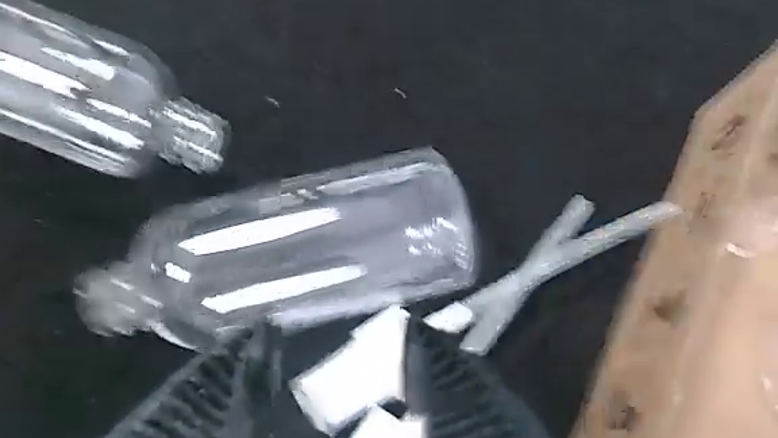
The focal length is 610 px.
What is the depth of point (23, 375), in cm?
19.3
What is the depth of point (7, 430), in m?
0.189
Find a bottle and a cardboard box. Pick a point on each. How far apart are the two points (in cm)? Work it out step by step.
Bottle: pixel (8, 64), depth ≈ 18.2 cm
Cardboard box: pixel (674, 437), depth ≈ 14.3 cm
Offset across the image ≈ 20.1 cm
Depth offset = 18.2 - 14.3 = 3.9 cm
Total distance = √(offset across the image² + depth offset²) = √(20.1² + 3.9²) = 20.5 cm
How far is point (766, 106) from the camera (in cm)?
16.7
